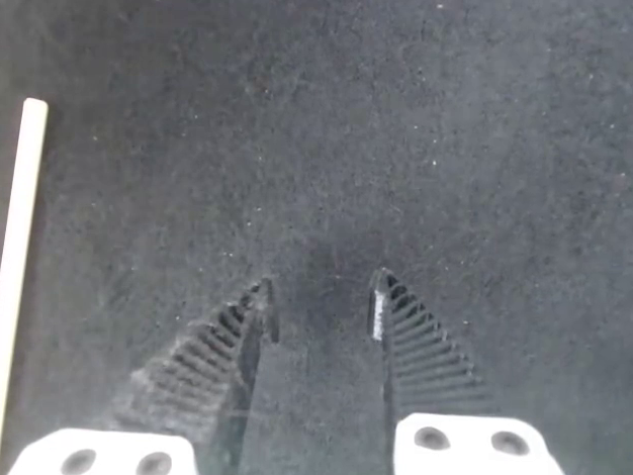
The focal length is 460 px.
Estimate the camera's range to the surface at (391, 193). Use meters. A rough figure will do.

Roughly 0.13 m.

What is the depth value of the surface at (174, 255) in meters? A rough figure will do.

Looks like 0.14 m.

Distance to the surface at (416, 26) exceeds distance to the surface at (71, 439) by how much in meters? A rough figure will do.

Approximately 0.05 m.

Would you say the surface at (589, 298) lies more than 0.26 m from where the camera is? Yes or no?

No.

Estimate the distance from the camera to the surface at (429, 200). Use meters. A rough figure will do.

The camera is 0.13 m from the surface at (429, 200).

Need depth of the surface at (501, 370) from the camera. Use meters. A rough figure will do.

0.14 m from the camera.

